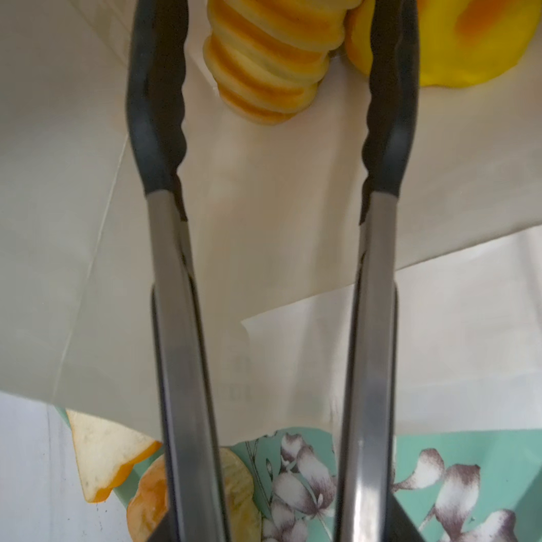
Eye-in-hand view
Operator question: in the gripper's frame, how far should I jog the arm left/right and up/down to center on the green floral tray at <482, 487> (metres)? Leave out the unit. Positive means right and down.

(0.098, 0.064)

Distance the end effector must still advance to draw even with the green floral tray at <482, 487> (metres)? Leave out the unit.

0.052

